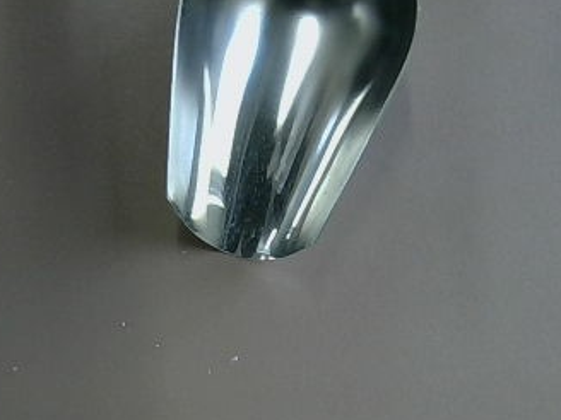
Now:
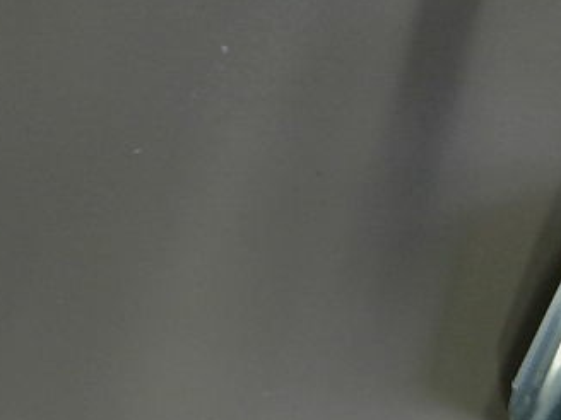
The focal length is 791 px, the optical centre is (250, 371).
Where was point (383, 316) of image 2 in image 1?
[56, 179]
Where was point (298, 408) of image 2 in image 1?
[5, 286]
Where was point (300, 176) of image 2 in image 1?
out of view
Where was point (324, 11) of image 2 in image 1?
out of view
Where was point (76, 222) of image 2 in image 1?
out of view
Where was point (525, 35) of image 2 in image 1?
out of view
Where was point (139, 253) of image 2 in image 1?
out of view
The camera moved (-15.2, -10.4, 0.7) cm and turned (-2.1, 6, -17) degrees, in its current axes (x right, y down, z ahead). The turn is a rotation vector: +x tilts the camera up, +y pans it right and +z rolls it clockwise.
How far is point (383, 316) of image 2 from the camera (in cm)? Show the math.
Match in image 1: (56, 179)
Lens distortion: small
Corrected for the turn = (56, 179) rotated by (2.1, -6, 17) degrees = (37, 80)
Disparity in x = 37 - 383 = -346 px
Pixels from centre = 37 - 250 = -213 px
Depth = (focal length × move right - pixels from centre × move ahead) / disparity = (791 × (-15.2) - (-213) × 0.7) / (-346) = (-12023.2 - (-149.1)) / (-346) = -11874.1 / (-346) = 34.3 cm
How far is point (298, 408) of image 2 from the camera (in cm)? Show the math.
Match in image 1: (5, 286)
Lens distortion: small
Corrected for the turn = (5, 286) rotated by (2.1, -6, 17) degrees = (-48, 170)
Disparity in x = -48 - 298 = -346 px
Pixels from centre = -48 - 250 = -298 px
Depth = (focal length × move right - pixels from centre × move ahead) / disparity = (791 × (-15.2) - (-298) × 0.7) / (-346) = (-12023.2 - (-208.6)) / (-346) = -11814.6 / (-346) = 34.1 cm
